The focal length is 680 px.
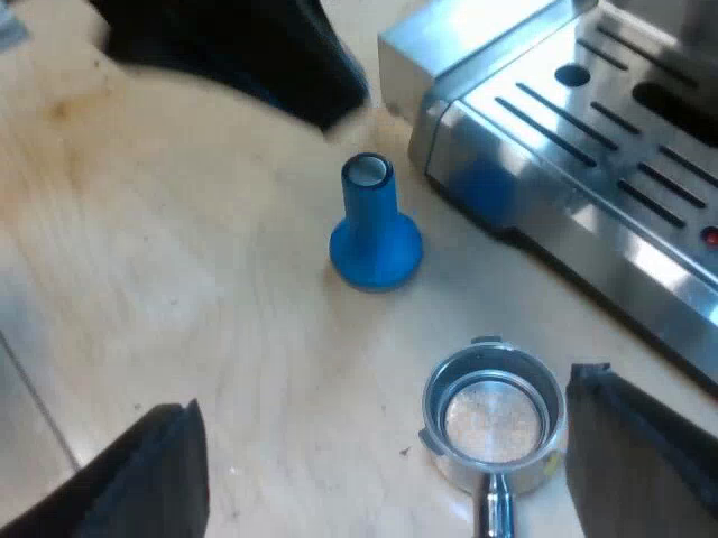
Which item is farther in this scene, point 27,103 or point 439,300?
point 27,103

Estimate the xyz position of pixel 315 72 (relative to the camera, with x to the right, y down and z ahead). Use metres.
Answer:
(-0.015, -0.061, 0.200)

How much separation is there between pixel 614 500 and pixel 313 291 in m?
0.281

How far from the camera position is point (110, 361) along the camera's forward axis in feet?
1.168

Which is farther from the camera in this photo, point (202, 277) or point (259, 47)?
point (202, 277)

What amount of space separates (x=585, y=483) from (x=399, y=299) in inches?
10.09

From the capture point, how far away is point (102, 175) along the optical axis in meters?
0.427

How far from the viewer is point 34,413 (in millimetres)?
343

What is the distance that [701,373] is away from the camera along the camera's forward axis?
31.0 centimetres

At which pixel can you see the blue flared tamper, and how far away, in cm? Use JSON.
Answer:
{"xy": [375, 230], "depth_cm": 33.7}

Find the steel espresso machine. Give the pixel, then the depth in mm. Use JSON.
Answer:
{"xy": [582, 146], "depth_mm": 335}

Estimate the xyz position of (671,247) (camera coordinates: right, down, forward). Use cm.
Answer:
(13.2, -1.5, 30.1)

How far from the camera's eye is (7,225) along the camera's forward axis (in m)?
0.411

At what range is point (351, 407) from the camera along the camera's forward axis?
1.089ft

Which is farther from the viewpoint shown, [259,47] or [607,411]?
[259,47]

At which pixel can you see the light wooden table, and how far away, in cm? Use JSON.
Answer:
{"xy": [168, 280], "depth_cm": 38.1}

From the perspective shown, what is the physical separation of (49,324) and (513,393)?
246mm

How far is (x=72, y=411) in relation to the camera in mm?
342

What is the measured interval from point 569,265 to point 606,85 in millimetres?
99

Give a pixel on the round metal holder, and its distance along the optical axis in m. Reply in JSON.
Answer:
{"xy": [494, 418], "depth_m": 0.320}

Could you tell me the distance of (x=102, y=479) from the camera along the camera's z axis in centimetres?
8.2
